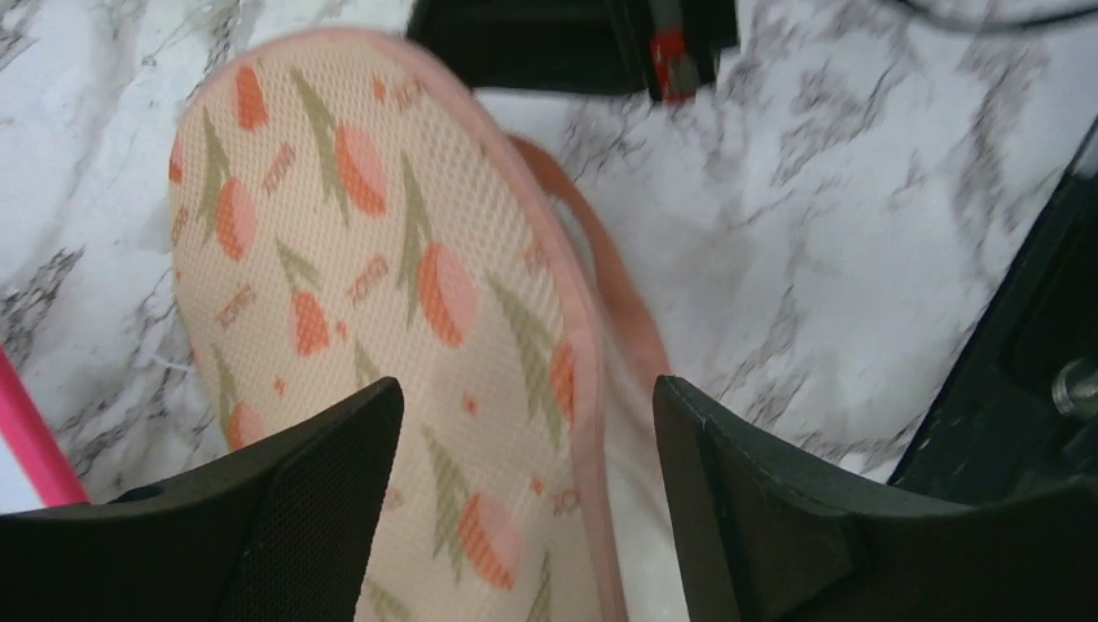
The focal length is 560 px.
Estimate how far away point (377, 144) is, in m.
0.166
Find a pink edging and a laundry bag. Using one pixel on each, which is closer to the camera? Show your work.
Pink edging: at (25, 430), depth ≈ 12.0 cm
Laundry bag: at (378, 259), depth ≈ 17.6 cm
Depths: 12.0 < 17.6
Answer: pink edging
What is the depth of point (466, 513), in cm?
16.9
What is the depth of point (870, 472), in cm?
25.1
